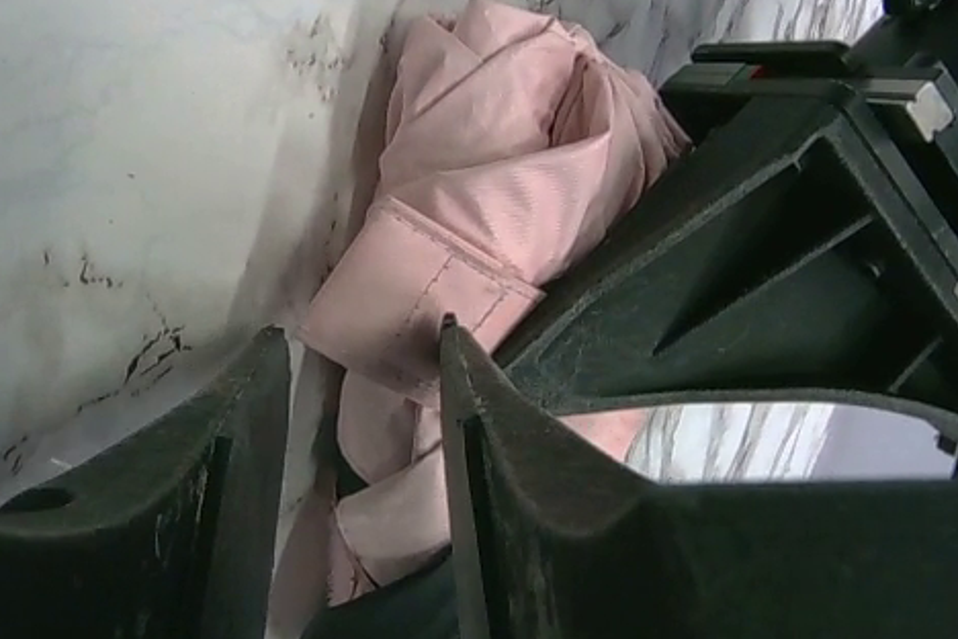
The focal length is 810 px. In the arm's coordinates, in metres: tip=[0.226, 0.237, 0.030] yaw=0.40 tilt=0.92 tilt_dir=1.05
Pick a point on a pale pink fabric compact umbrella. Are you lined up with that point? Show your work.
Pale pink fabric compact umbrella: pixel (525, 142)
Going straight down, the gripper lands at: (364, 344)
Error right in the picture ≈ 0.028 m
Error up in the picture ≈ 0.035 m
Picture right, in the arm's axes = (cos(yaw), sin(yaw)) = (cos(0.40), sin(0.40)) = (0.921, 0.389)
Picture up, in the arm's axes = (-sin(yaw), cos(yaw)) = (-0.389, 0.921)
Move = error right × picture right + error up × picture up = 0.028 × (0.921, 0.389) + 0.035 × (-0.389, 0.921) = (0.012, 0.043) m
Target = tip + move = (0.226, 0.237) + (0.012, 0.043) = (0.238, 0.280) m
Distance to move = √(0.012² + 0.043²) = 0.045 m
Lined up (within 0.02 m)? 0.045 ≥ 0.02, so no
